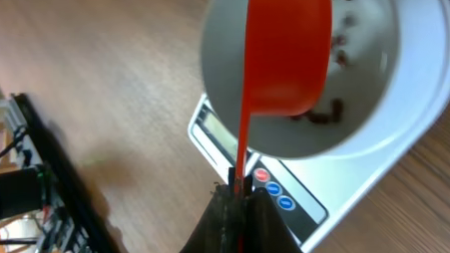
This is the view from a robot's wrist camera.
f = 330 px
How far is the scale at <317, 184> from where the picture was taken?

About 9.0 in.

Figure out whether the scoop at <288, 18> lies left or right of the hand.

Right.

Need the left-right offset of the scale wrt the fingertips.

Right 1.9 in.

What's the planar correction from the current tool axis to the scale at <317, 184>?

Right 1.9 in, then down 3.5 in.

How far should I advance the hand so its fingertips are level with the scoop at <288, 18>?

About 1.1 in.

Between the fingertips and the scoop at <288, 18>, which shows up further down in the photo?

The fingertips.

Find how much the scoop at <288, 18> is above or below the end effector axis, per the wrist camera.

Up 1.9 in.

